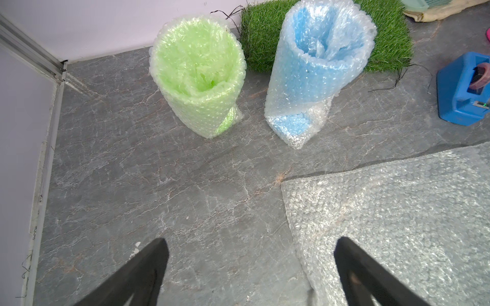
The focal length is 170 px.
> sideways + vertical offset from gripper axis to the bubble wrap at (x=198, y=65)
left 57 mm / up 81 mm
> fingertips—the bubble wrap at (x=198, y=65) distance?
185 mm
